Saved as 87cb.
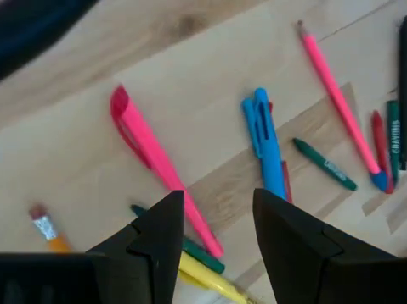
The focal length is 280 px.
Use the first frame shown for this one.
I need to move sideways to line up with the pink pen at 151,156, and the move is 0.038 meters to the left.
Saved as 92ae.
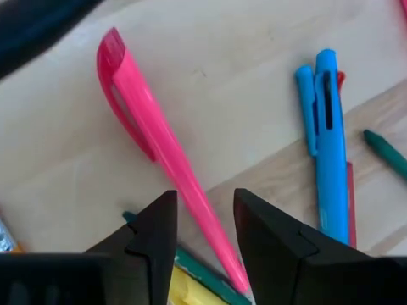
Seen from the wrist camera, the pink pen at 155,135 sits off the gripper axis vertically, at 0.024 meters up.
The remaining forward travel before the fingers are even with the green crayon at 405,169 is 0.048 meters.
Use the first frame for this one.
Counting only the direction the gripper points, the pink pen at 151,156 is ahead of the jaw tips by 0.065 meters.
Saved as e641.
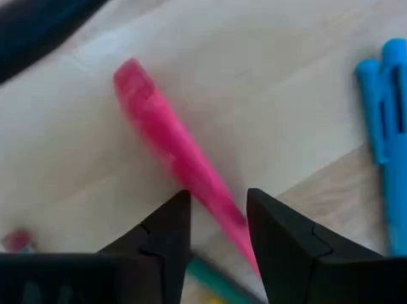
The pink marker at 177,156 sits 0.026 meters from the gripper's fingertips.
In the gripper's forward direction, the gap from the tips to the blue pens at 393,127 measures 0.013 meters.
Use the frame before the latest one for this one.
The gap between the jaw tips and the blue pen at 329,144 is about 0.071 meters.
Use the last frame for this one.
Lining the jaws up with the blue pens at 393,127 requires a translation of 0.071 meters to the right and 0.028 meters up.
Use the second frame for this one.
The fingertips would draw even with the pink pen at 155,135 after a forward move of 0.013 meters.
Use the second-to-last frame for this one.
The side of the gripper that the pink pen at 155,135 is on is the left.
